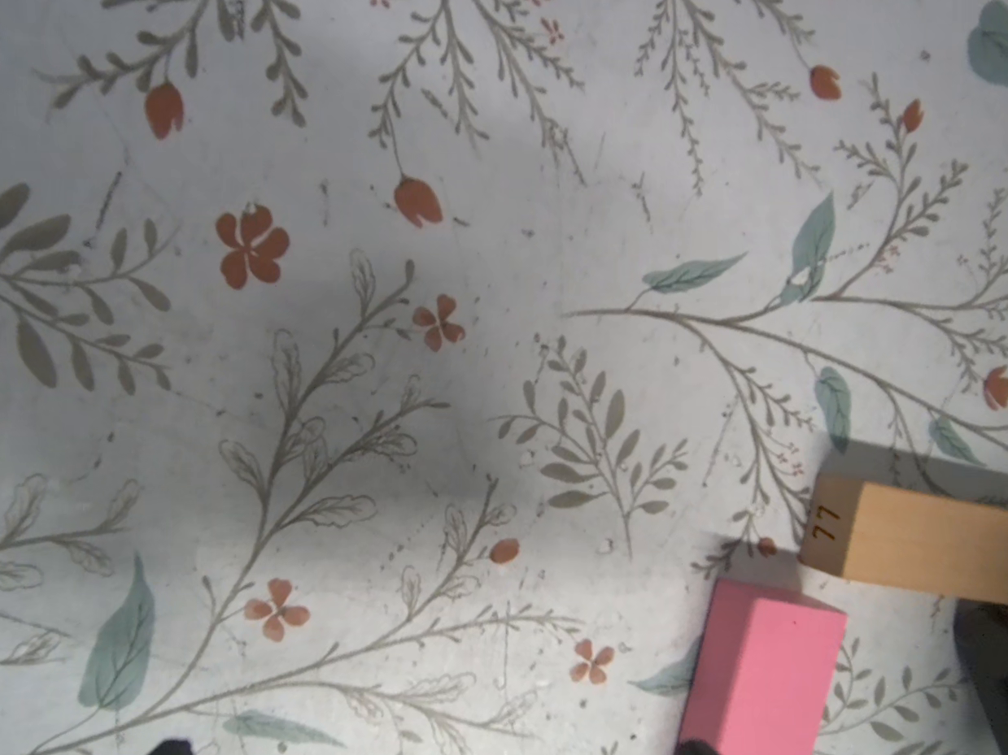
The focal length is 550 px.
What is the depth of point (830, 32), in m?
0.138
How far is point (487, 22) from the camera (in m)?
0.125
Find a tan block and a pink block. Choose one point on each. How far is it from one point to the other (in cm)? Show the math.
Tan block: pixel (895, 537), depth ≈ 14.1 cm
Pink block: pixel (770, 635), depth ≈ 13.6 cm
Offset in the image plane ≈ 4.2 cm
Depth offset = 14.1 − 13.6 = 0.5 cm
Distance = √(offset in the image plane² + depth offset²) = √(4.2² + 0.5²) = 4.2 cm
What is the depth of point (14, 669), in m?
0.124
